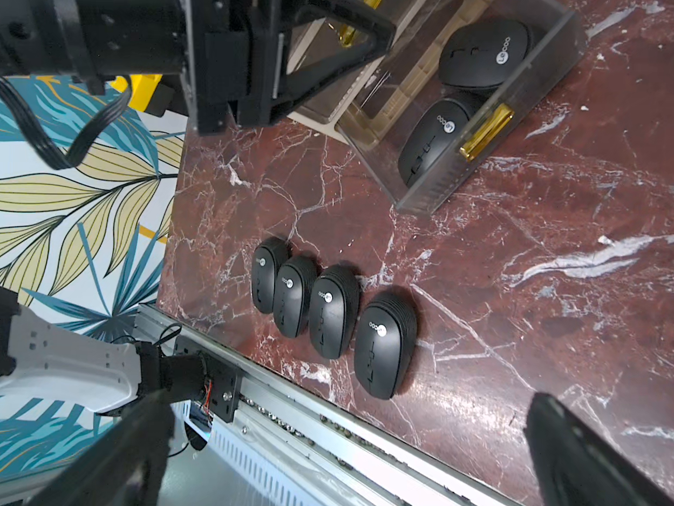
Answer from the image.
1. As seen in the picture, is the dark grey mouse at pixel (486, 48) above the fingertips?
yes
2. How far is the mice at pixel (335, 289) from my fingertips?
31.0 centimetres
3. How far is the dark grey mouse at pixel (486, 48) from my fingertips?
30.6 centimetres
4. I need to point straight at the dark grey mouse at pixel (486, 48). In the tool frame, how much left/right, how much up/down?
right 11.9 centimetres, up 5.9 centimetres
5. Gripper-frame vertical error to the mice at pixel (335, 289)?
down 17.1 centimetres
